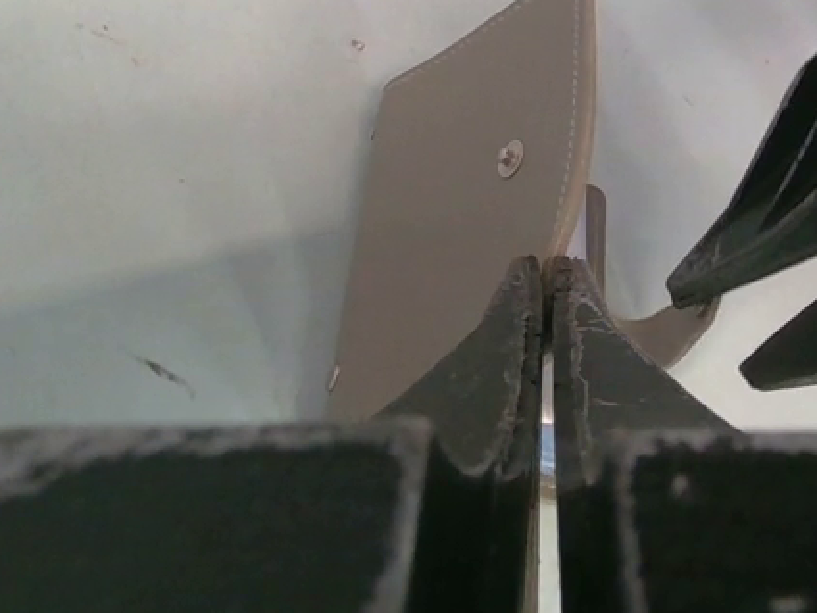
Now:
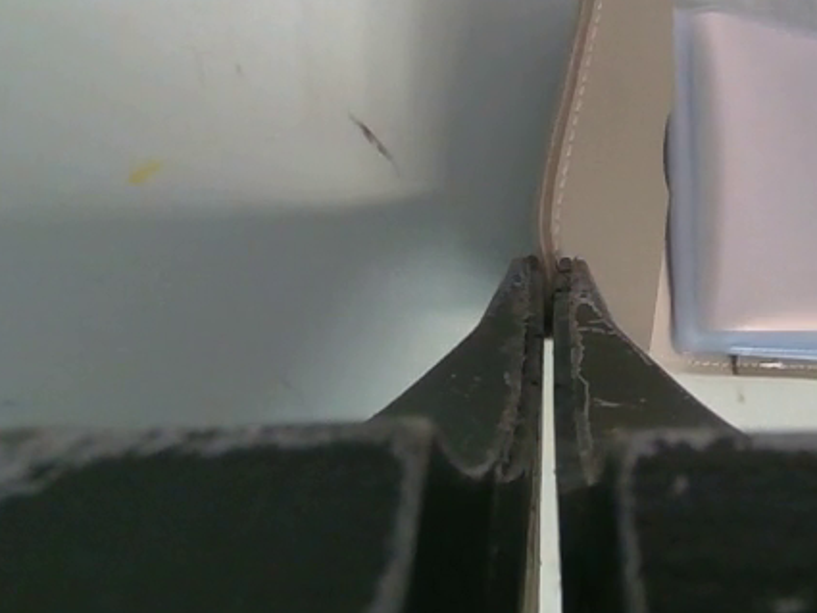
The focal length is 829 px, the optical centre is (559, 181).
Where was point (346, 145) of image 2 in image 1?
[132, 384]
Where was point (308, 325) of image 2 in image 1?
hidden
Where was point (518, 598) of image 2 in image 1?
on the gripper
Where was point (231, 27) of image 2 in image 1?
[3, 316]
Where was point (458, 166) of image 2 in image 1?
[261, 370]
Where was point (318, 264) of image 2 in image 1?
hidden
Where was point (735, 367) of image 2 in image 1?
hidden
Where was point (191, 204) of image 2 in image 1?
out of view
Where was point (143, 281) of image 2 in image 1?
out of view
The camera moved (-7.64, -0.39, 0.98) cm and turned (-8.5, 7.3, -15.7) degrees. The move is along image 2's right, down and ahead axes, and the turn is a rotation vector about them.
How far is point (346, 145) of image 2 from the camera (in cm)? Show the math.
Same point in image 1: (132, 384)
Lens distortion: small
Corrected for the turn = (132, 384) rotated by (8.5, -7.3, 15.7) degrees = (-29, 125)
Parallax in x = -29 - 346 = -375 px
Pixels from centre = -29 - 559 = -588 px
Depth = (focal length · move right - pixels from centre · move ahead) / parallax = (829 · (-7.64) - (-588) · 0.98) / (-375) = (-6333.56 - (-576.24)) / (-375) = -5757.32 / (-375) = 15.4 cm
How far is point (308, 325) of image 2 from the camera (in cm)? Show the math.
Same point in image 1: hidden, so can't triangulate
Estimated depth ≈ 13.8 cm
